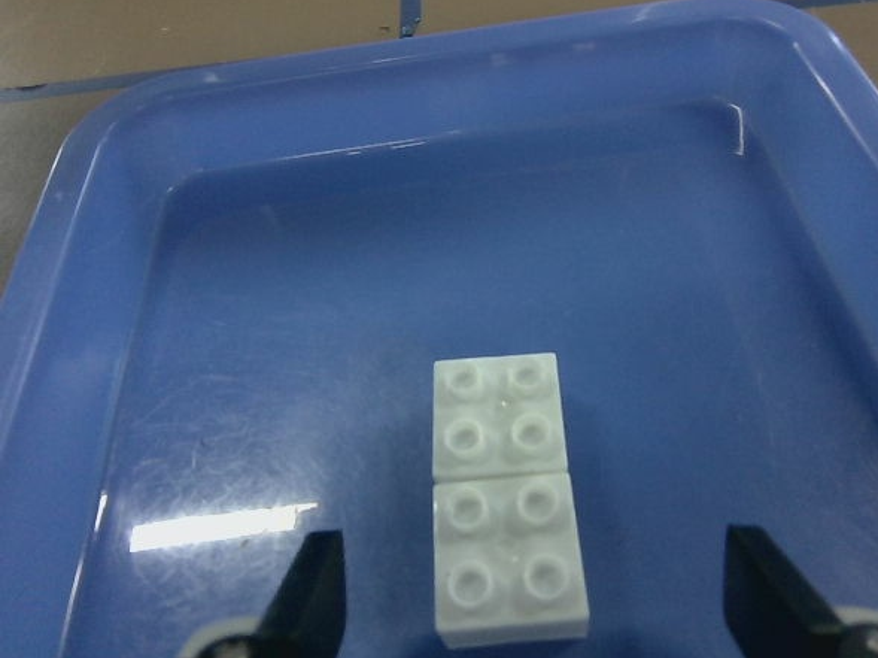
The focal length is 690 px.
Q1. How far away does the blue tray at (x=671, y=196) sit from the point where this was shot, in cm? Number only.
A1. 23.5

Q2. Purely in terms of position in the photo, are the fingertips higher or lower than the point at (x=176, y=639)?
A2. higher

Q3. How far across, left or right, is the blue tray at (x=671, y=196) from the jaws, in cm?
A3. right by 5.3

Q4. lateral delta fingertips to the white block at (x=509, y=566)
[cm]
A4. left by 0.6

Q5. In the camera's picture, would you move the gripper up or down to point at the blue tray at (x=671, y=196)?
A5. up

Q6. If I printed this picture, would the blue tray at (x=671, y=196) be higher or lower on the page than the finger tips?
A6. higher

